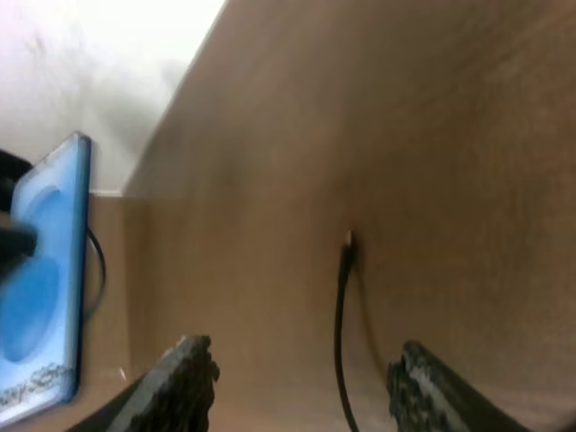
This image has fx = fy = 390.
### Do you know how far the fingertips are from the phone near [36, 334], in centimeters? No need to be exact. Format: JSON
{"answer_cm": 17}

